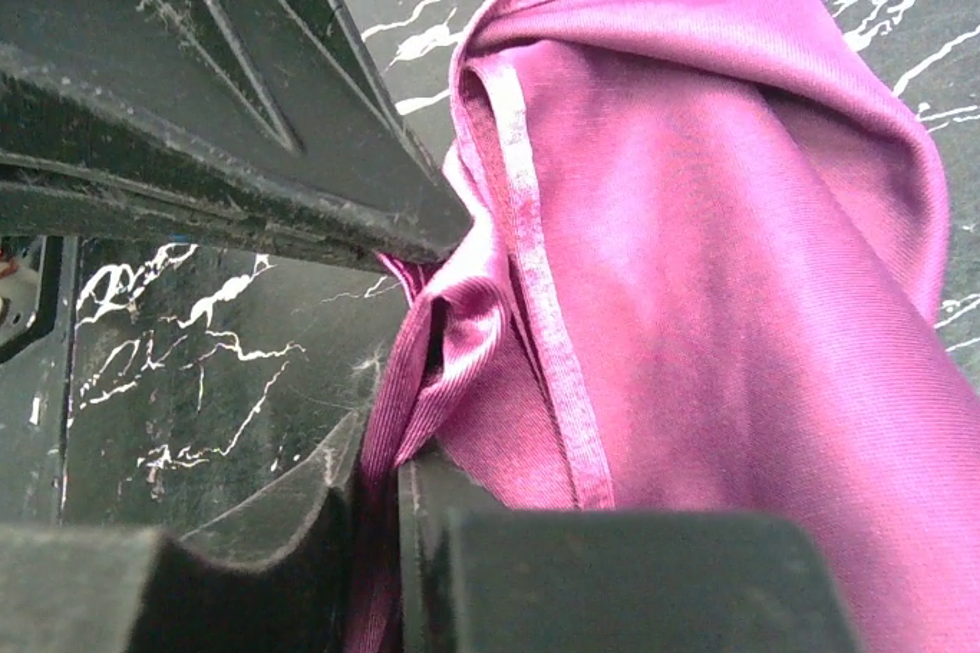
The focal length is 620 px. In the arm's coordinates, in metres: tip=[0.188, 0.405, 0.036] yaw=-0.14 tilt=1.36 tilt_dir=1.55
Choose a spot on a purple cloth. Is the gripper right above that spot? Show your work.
Purple cloth: at (667, 350)
Spot straight below the gripper: (420, 446)
Offset right in the image: about 0.066 m
Offset up in the image: about 0.005 m
Image right, in the arm's axes = (cos(yaw), sin(yaw)) = (cos(-0.14), sin(-0.14)) = (0.990, -0.140)
Image up, in the arm's axes = (-sin(yaw), cos(yaw)) = (0.140, 0.990)
Move = offset right * image right + offset up * image up = 0.066 * (0.990, -0.140) + 0.005 * (0.140, 0.990) = (0.066, -0.004) m
Goal = tip + move = (0.188, 0.405) + (0.066, -0.004) = (0.254, 0.401) m
Distance to move = sqrt(0.066^2 + (-0.004)^2) = 0.066 m
Lined up (within 0.02 m)? 0.066 >= 0.02, so no
